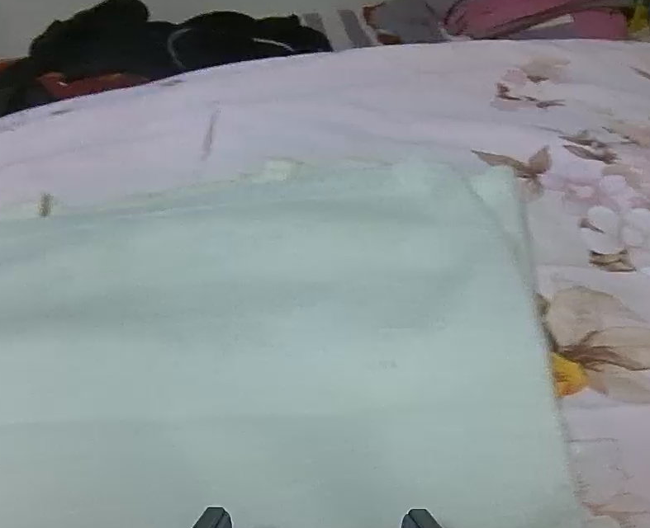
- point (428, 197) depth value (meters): 0.32
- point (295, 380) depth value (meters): 0.22
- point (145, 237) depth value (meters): 0.32
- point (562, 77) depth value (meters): 0.46
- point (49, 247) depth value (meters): 0.32
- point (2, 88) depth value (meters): 1.15
